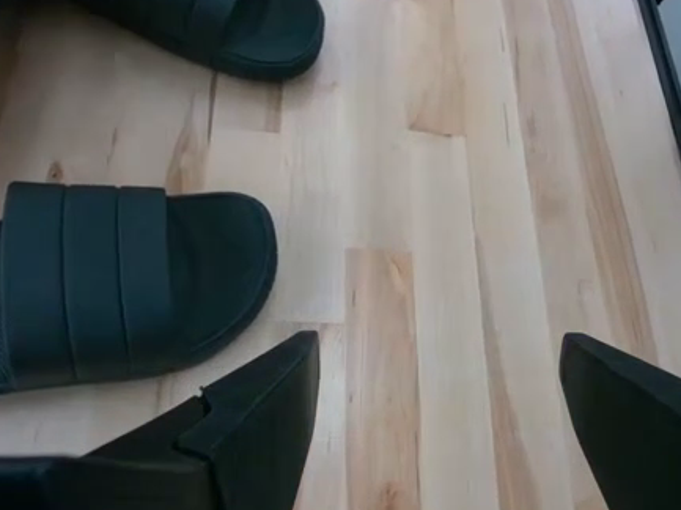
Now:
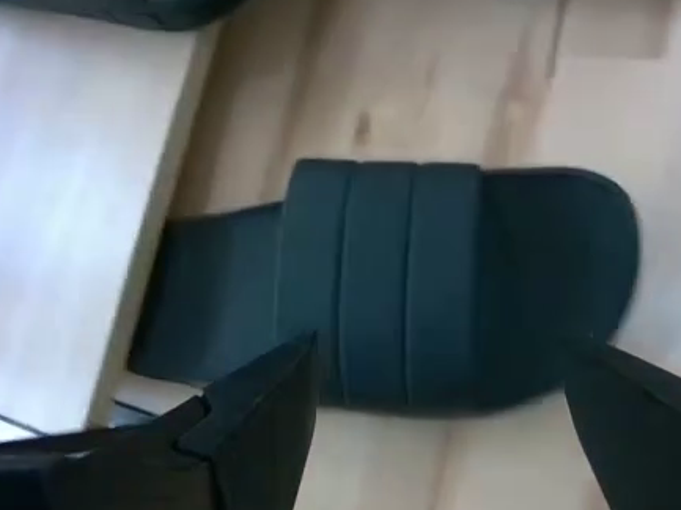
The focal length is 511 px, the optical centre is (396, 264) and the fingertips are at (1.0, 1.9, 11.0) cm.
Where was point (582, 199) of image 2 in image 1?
[238, 210]
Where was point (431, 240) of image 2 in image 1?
[136, 237]
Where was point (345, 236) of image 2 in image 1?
[64, 238]
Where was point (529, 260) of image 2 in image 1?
[207, 250]
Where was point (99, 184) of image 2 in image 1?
out of view
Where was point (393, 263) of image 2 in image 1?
[108, 255]
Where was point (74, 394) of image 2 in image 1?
out of view
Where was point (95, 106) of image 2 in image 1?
out of view
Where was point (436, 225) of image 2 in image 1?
[139, 227]
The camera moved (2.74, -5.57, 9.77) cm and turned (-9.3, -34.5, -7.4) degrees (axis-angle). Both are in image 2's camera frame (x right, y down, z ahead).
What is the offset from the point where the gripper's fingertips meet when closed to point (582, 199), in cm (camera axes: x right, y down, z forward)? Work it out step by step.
In image 1: (238, 210)
Lens distortion: small
With the camera's turn undone = (238, 210) rotated by (9.3, 34.5, 7.4) degrees = (570, 121)
Shift in y = 121 - 199 = -78 px
Pixels from centre = 121 - 264 = -143 px
Depth = (focal length * move down - pixels from centre * move ahead) / shift = (511 * (-5.57) - (-143) * 9.77) / (-78) = (-2846.27 - (-1397.11)) / (-78) = -1449.16 / (-78) = 18.6 cm
Right of the camera = (x - centre x) * depth / focal length = (582 - 396) * 18.6 / 511 = 6.8 cm
Down from the camera = (y - centre y) * depth / focal length = (199 - 264) * 18.6 / 511 = -2.4 cm
From the fingertips = (right, down, depth) - fingertips = (6.8, -2.4, 18.6) - (1.0, 1.9, 11.0) = (5.8, -4.3, 7.6) cm
Between the fingers? no
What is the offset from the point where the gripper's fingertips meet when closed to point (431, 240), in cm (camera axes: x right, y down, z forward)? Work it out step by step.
In image 1: (136, 237)
Lens distortion: small
With the camera's turn undone = (136, 237) rotated by (9.3, 34.5, 7.4) degrees = (472, 146)
Shift in y = 146 - 240 = -94 px
Pixels from centre = 146 - 264 = -118 px
Depth = (focal length * move down - pixels from centre * move ahead) / shift = (511 * (-5.57) - (-118) * 9.77) / (-94) = (-2846.27 - (-1152.86)) / (-94) = -1693.41 / (-94) = 18.0 cm
Right of the camera = (x - centre x) * depth / focal length = (431 - 396) * 18.0 / 511 = 1.2 cm
Down from the camera = (y - centre y) * depth / focal length = (240 - 264) * 18.0 / 511 = -0.8 cm
From the fingertips = (right, down, depth) - fingertips = (1.2, -0.8, 18.0) - (1.0, 1.9, 11.0) = (0.2, -2.7, 7.0) cm
Between the fingers? no
